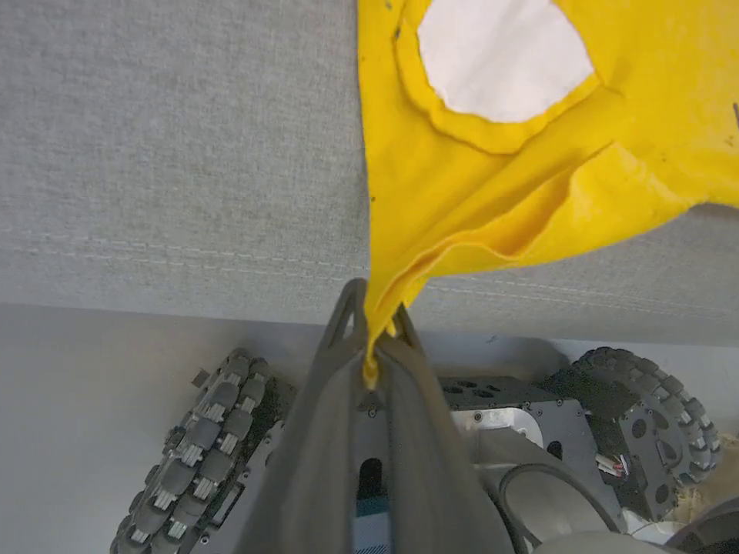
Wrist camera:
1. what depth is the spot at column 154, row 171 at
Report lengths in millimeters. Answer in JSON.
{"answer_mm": 129}
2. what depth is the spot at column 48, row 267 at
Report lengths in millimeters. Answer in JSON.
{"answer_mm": 137}
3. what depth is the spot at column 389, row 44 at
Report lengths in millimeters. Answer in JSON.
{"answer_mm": 133}
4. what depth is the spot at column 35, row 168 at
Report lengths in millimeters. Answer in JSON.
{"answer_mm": 119}
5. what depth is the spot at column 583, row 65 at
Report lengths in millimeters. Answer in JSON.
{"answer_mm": 155}
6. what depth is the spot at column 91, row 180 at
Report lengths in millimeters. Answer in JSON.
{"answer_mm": 125}
